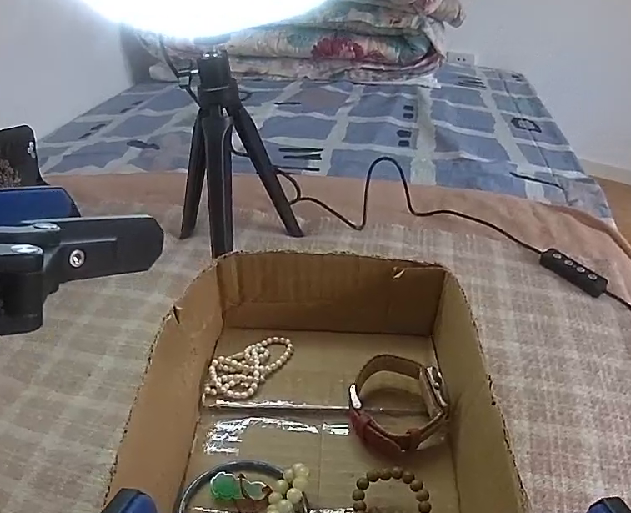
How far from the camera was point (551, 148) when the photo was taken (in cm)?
83.2

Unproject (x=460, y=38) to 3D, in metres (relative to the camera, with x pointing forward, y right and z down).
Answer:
(1.472, 0.433, -0.702)

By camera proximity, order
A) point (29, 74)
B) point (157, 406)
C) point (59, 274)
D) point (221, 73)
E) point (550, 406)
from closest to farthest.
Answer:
point (59, 274), point (157, 406), point (550, 406), point (221, 73), point (29, 74)

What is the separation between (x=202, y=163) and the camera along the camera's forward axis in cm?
44.9

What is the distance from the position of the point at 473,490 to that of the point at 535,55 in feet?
5.097

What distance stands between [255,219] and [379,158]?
0.257m

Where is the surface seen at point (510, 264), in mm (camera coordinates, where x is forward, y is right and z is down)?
(456, 181, 4)

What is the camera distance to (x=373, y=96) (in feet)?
3.385

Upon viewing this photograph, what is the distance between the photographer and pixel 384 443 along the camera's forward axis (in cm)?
27.0

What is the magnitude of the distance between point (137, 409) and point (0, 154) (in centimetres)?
31.5

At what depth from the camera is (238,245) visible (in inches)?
19.30

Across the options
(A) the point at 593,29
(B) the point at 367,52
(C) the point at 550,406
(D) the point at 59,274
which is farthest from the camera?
(A) the point at 593,29

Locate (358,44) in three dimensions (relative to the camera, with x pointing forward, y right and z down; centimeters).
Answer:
(109.7, 8.8, -48.6)

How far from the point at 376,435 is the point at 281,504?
0.069 m

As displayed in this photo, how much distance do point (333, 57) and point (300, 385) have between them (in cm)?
96.7

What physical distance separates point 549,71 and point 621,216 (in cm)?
51.6

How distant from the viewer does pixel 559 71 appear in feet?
4.722

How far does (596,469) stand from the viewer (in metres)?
0.258

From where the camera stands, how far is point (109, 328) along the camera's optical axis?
15.11 inches

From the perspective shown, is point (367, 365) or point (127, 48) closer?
point (367, 365)

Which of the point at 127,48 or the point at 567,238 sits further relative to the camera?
the point at 127,48

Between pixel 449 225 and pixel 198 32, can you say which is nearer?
pixel 198 32

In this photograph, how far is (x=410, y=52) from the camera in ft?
3.566
